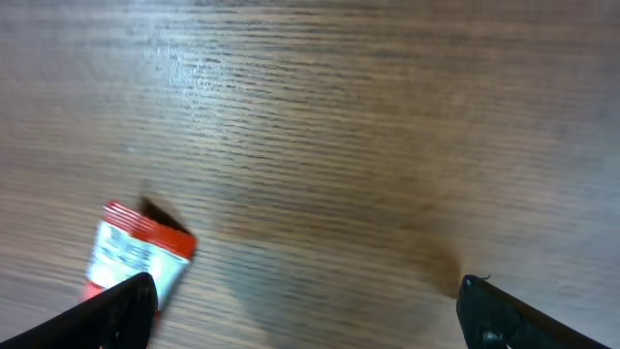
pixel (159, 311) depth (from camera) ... 12.9 centimetres
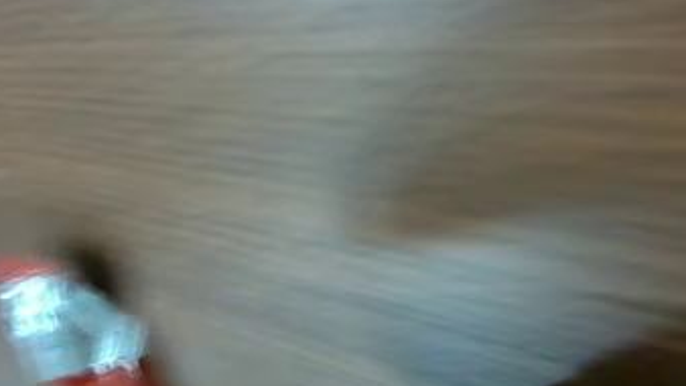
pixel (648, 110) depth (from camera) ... 6.6 centimetres
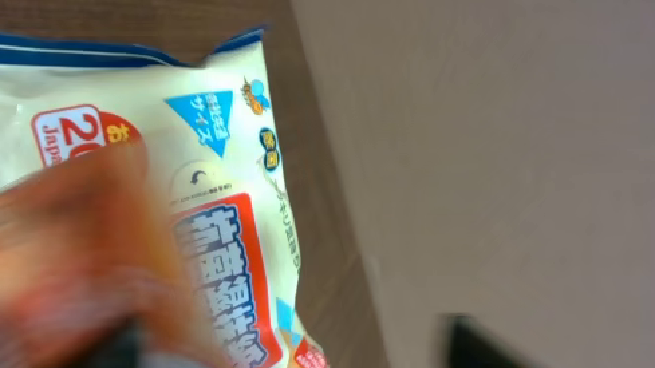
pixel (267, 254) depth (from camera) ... 19.3 centimetres
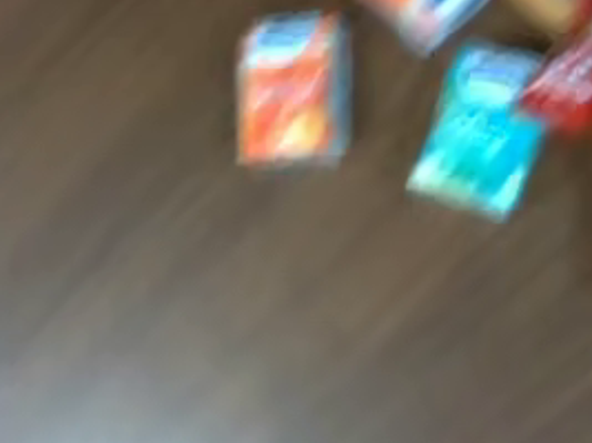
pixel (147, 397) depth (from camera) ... 43.1 centimetres
